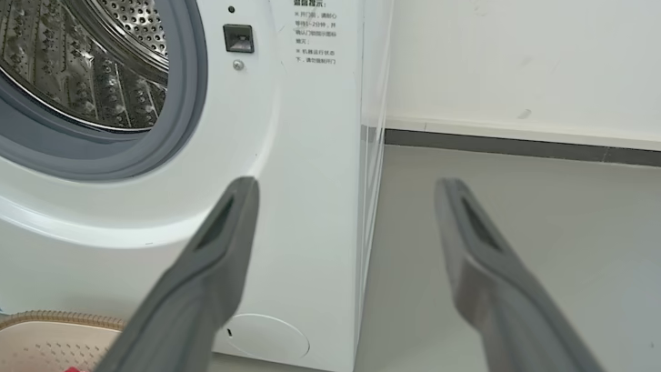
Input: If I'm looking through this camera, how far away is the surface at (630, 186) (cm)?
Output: 94.1 centimeters
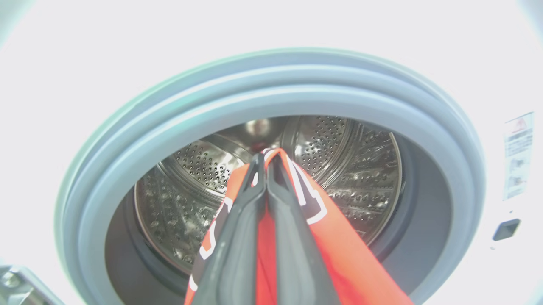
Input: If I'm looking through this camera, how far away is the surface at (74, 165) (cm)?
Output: 11.7 centimeters
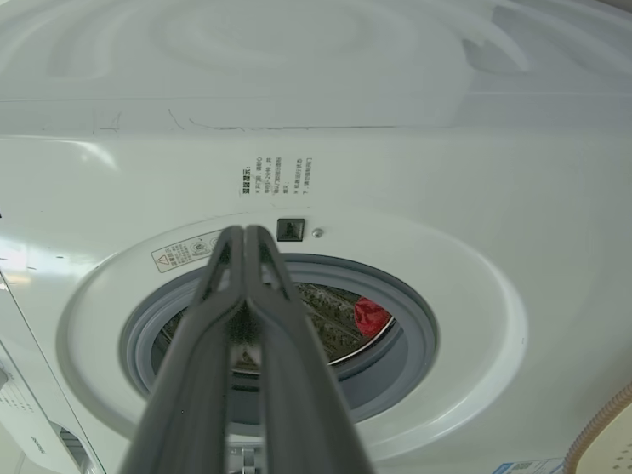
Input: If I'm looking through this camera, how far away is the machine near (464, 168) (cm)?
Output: 30.7 centimeters
